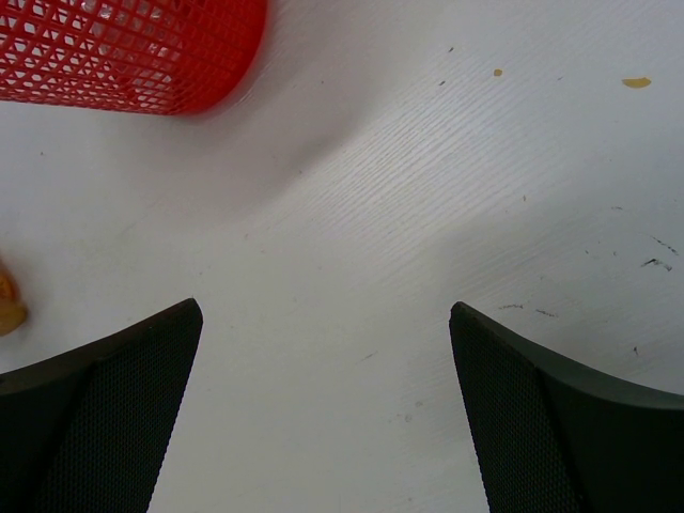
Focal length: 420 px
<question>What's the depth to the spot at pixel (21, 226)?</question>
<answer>Depth: 51.0 cm.</answer>
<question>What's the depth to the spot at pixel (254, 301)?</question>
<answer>Depth: 37.3 cm.</answer>
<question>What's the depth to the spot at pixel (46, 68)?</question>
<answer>Depth: 24.7 cm.</answer>
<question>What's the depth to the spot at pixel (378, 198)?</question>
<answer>Depth: 31.5 cm.</answer>
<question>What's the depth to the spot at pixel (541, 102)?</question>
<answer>Depth: 26.4 cm.</answer>
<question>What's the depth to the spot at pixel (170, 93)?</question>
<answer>Depth: 31.7 cm.</answer>
